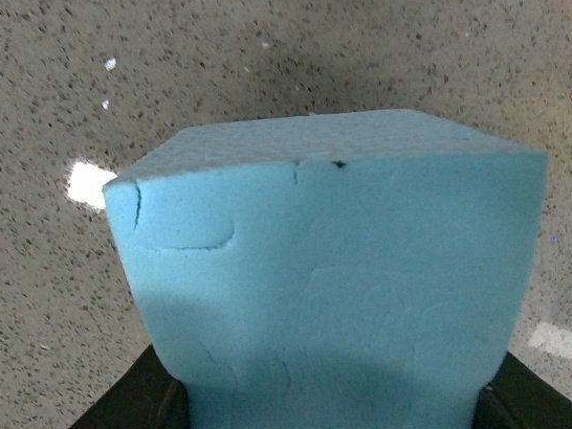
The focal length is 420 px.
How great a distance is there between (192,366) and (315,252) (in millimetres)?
28

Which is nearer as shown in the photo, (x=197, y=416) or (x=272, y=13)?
(x=197, y=416)

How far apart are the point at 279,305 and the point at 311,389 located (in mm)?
16

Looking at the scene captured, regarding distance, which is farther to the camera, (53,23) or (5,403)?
(5,403)

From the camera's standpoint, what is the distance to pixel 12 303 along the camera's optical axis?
19.2cm

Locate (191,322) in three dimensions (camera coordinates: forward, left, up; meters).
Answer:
(0.063, 0.014, -0.016)

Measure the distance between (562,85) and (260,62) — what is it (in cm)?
15.6

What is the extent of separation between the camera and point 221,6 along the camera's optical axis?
180 millimetres

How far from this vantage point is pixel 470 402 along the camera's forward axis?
6.8 centimetres

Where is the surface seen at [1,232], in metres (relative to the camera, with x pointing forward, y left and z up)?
(0.185, 0.129, -0.008)

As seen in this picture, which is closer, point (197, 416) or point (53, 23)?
point (197, 416)

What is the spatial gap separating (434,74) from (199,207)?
0.182 meters

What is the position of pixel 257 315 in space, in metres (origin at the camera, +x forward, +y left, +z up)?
(0.062, 0.004, -0.015)

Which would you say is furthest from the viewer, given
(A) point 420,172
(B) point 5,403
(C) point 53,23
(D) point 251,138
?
(B) point 5,403

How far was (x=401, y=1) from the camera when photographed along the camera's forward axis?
194 millimetres

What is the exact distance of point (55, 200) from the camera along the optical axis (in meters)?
0.185

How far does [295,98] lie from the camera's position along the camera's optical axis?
7.70 inches

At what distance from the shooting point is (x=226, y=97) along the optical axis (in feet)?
0.622

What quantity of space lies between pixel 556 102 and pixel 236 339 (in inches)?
8.98

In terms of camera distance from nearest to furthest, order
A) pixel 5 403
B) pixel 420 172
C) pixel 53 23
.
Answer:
pixel 420 172 → pixel 53 23 → pixel 5 403

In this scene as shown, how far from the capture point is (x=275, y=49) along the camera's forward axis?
189 millimetres

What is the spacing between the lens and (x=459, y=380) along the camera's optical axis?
0.066 meters

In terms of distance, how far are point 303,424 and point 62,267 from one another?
0.543 feet
